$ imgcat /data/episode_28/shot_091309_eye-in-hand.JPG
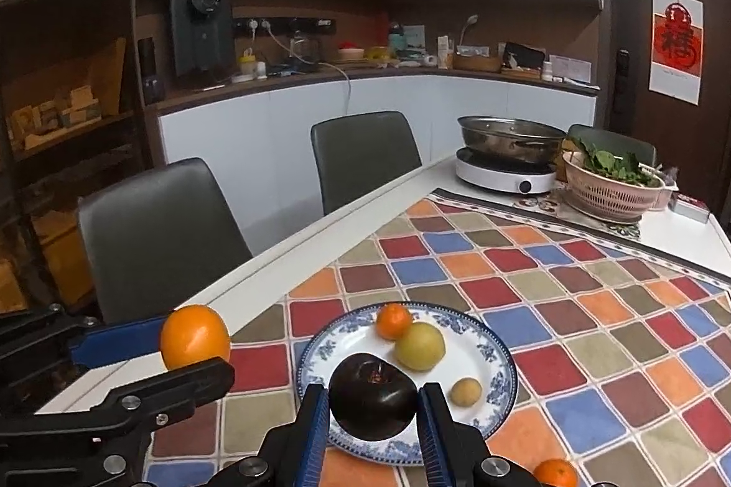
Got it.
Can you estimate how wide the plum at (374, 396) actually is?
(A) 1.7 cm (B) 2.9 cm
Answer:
(B) 2.9 cm
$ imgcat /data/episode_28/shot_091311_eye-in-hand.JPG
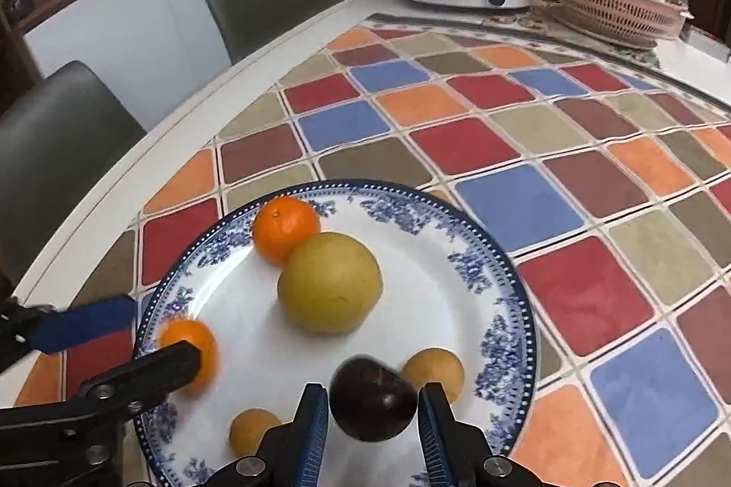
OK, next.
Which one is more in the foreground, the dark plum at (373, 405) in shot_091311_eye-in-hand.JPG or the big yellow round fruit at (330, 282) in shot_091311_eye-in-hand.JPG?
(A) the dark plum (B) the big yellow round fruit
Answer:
(A) the dark plum
